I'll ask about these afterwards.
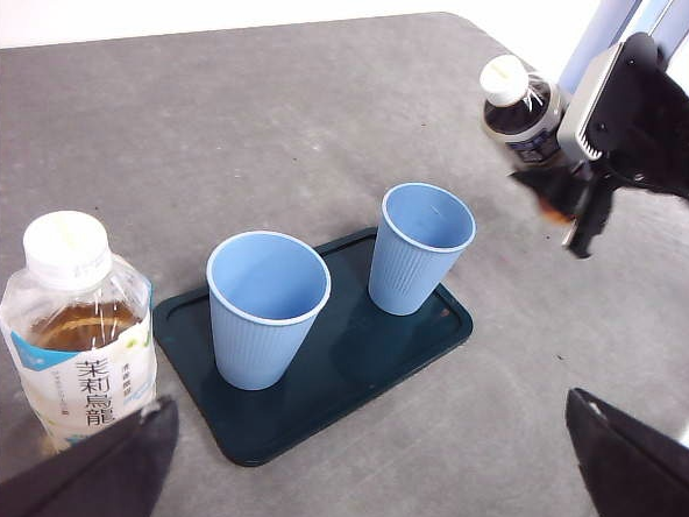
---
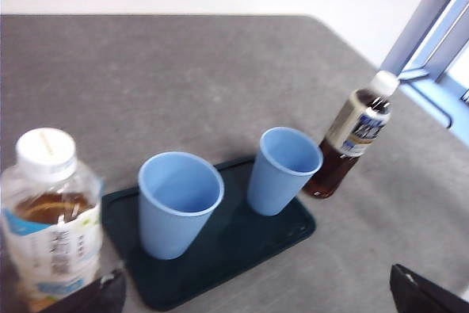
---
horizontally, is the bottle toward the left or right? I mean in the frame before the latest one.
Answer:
Left
